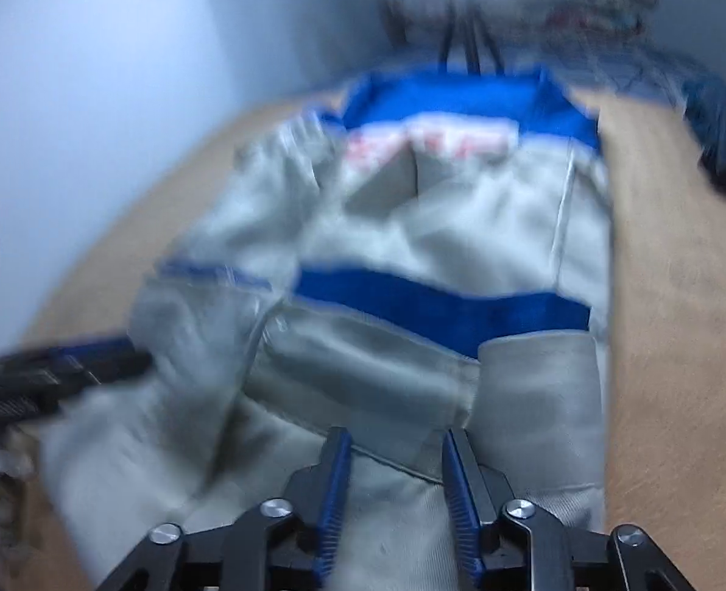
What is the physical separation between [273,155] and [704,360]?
338 millimetres

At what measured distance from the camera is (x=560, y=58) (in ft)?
2.084

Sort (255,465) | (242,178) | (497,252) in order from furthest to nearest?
(242,178), (497,252), (255,465)

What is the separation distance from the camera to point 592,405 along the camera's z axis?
0.342 feet

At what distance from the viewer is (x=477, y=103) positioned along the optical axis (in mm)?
360

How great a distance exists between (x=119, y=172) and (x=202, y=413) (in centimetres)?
49.5

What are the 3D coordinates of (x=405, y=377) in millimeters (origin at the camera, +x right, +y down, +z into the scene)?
(15, 30, 134)

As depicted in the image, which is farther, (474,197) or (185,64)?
(185,64)

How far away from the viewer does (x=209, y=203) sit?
40.9 centimetres

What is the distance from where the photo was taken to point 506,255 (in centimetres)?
19.5

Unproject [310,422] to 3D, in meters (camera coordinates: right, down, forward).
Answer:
(-0.021, 0.050, 0.143)

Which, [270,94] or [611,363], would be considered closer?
[611,363]

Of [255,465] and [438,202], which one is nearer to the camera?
[255,465]

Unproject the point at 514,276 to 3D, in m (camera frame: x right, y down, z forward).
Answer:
(0.078, -0.011, 0.185)

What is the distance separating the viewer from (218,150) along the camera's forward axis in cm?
53.7

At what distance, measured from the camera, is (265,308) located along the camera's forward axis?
170 mm

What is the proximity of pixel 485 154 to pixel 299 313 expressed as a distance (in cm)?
20.8

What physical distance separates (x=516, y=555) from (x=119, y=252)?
1.616 feet

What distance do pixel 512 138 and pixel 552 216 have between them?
0.394ft

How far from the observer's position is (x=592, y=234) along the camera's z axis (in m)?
0.202

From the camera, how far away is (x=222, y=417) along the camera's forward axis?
0.503ft

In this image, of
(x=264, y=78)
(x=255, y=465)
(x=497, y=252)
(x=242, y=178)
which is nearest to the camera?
(x=255, y=465)

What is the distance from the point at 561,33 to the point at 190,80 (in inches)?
34.91
